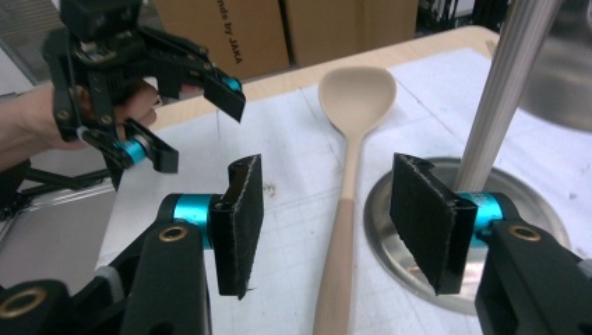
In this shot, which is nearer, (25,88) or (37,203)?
(37,203)

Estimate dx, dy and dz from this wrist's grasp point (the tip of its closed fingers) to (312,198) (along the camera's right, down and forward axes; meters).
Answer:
(0.006, 0.024, 0.179)

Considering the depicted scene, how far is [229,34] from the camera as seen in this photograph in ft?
5.559

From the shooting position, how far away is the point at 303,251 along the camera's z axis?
0.252 meters

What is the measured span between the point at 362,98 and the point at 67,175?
163.5 centimetres

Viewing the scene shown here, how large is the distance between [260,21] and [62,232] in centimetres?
139.5

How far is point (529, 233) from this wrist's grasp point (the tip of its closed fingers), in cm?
6.4

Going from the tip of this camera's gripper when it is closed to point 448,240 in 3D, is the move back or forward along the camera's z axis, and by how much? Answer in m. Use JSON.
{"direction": "back", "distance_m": 0.045}

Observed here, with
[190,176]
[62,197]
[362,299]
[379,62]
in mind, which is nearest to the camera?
[362,299]

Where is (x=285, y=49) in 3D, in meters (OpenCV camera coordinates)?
(-0.065, -0.706, 1.829)

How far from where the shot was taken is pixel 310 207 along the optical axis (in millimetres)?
284

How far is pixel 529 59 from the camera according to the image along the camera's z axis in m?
0.142

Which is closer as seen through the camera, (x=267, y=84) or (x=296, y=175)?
(x=296, y=175)

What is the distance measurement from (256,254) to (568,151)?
0.993ft

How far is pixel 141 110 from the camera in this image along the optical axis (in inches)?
9.86

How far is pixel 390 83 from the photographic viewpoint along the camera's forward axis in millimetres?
333

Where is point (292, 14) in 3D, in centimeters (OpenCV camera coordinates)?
(-2.1, -81.3, 161.8)

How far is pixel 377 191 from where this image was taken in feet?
0.923

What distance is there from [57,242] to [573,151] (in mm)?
1525

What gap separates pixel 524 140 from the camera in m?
0.300

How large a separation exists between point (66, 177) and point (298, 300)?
1.506m

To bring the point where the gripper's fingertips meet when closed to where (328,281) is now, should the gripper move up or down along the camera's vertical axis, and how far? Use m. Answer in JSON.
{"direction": "down", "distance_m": 0.075}

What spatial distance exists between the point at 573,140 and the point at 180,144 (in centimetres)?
42.7

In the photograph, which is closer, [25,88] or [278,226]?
[278,226]

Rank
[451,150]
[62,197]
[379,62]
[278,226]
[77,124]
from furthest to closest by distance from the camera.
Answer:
[62,197], [379,62], [451,150], [278,226], [77,124]

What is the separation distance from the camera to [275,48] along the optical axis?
1.810 meters

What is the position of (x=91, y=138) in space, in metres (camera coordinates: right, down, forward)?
(-0.128, -0.017, 0.188)
